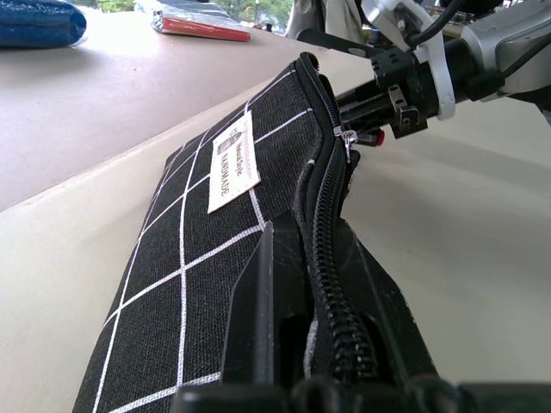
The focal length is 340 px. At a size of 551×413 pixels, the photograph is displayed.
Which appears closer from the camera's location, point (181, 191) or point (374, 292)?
point (374, 292)

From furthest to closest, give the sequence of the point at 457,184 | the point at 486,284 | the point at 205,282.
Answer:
the point at 457,184 > the point at 486,284 > the point at 205,282

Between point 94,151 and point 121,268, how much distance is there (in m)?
0.121

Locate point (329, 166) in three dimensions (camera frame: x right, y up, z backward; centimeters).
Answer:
(1.7, 1.3, -10.6)

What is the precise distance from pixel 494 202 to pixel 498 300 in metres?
0.121

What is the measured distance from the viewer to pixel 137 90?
1.153 feet

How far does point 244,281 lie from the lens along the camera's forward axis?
0.230ft

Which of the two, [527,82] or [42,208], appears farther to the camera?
[527,82]

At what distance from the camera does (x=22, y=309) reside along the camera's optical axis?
145 millimetres

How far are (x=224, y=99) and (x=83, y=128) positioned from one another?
0.150m

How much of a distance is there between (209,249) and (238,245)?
15mm

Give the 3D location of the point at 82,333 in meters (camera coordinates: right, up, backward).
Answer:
(-0.081, -0.053, -0.143)

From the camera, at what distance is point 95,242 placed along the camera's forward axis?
7.16 inches

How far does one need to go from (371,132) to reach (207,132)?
13.9 centimetres

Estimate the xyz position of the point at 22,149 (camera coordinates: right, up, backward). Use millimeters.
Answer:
(-177, 42, -237)

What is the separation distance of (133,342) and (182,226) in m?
0.050

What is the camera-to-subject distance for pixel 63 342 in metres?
0.138

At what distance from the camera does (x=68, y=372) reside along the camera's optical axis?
130mm

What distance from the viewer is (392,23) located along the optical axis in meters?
0.218

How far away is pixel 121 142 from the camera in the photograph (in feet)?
0.875

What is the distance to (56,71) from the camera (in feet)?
1.173

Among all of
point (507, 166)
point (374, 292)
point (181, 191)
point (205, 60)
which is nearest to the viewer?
point (374, 292)

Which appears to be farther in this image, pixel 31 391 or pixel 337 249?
pixel 31 391
